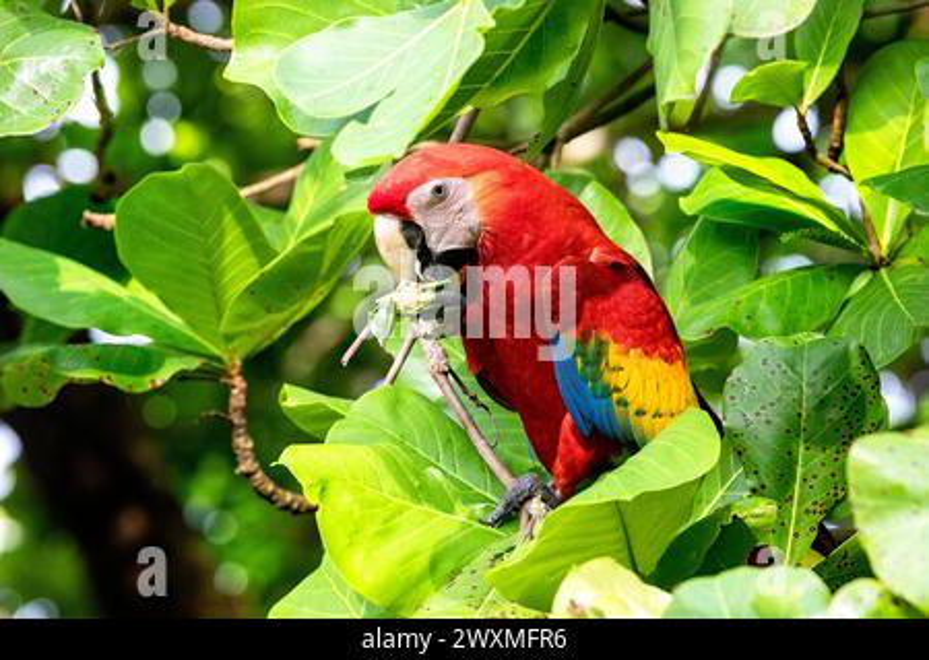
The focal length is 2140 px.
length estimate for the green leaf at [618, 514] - 0.2 metres
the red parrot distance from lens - 1.9 metres
